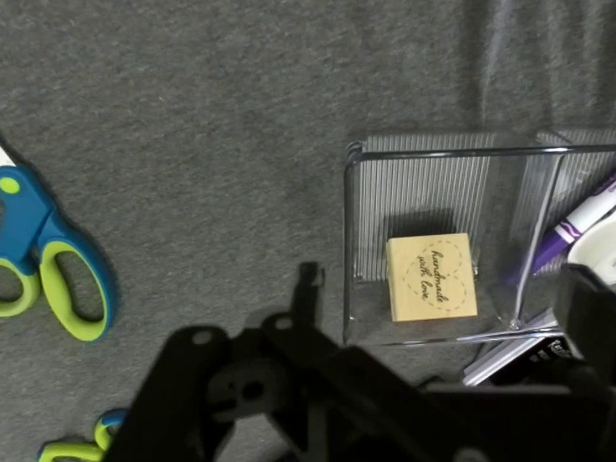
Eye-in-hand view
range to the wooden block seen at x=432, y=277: 29.6cm
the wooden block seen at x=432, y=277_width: 5.5cm
